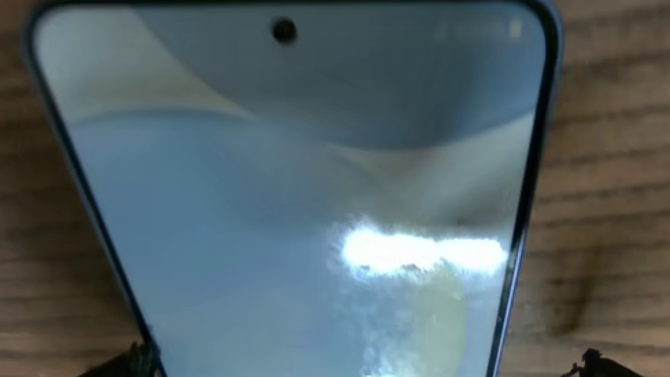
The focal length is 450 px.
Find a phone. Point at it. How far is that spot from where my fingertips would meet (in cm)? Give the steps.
Where the fingertips would meet: pixel (366, 376), depth ≈ 9.5 cm
Phone: pixel (302, 128), depth ≈ 6.7 cm
Forward = object depth − fingertip depth = 6.7 − 9.5 = -2.8 cm
Right of the fingertips ≈ -0.9 cm
Down from the fingertips ≈ -4.7 cm
Distance = √(forward² + right² + down²) = √((-2.8)² + (-0.9)² + (-4.7)²) = 5.5 cm
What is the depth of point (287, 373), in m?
0.098
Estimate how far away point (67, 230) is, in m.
0.087
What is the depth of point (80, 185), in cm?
7.3
